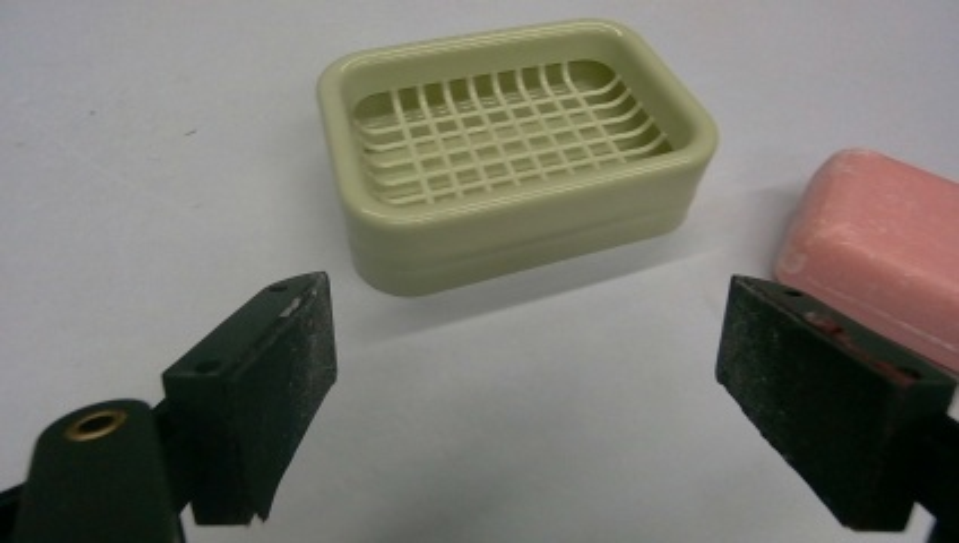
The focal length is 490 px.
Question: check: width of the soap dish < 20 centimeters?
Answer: Yes.

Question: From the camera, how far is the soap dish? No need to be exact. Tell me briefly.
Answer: About 17 centimeters.

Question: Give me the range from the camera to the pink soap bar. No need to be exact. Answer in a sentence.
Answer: The depth is 14 centimeters.

